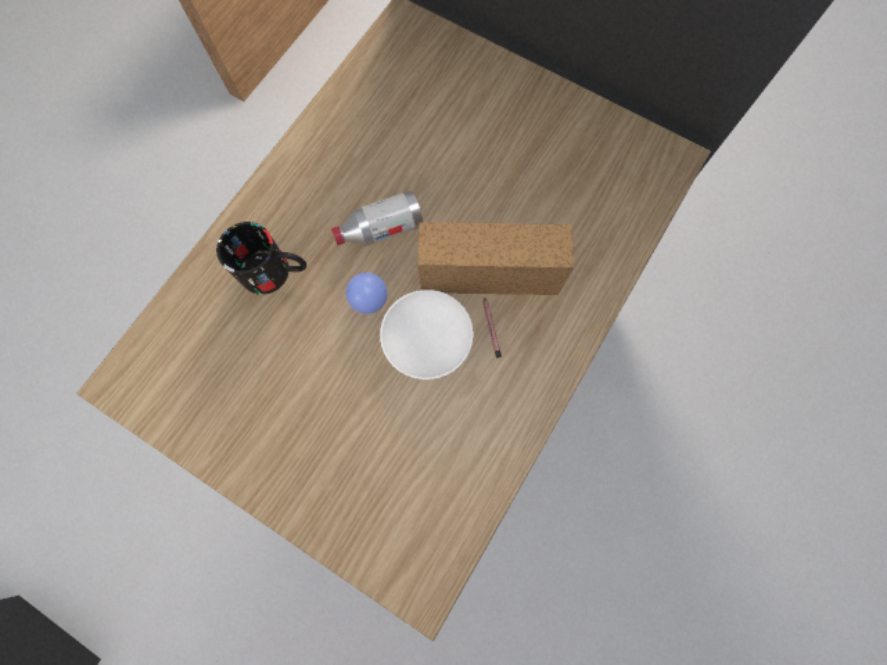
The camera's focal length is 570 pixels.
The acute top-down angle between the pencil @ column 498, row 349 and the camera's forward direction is 10 deg.
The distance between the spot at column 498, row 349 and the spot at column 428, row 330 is 117 millimetres.
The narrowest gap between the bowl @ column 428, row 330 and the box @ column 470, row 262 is 8 millimetres.
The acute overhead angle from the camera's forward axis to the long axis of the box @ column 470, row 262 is 87 deg.
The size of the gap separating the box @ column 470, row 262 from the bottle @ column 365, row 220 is 37 millimetres.
